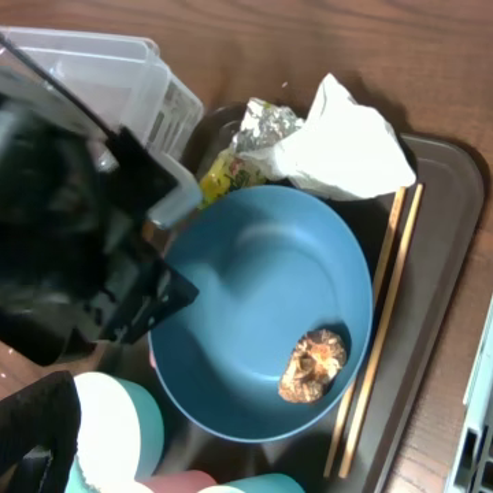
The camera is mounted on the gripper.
The horizontal direction the shallow black rectangular tray seen at (230, 460) must move in the image to reach the white tissue is right.
In this shot, the vertical image direction of the shallow black rectangular tray seen at (230, 460) with respect to the white tissue is down.
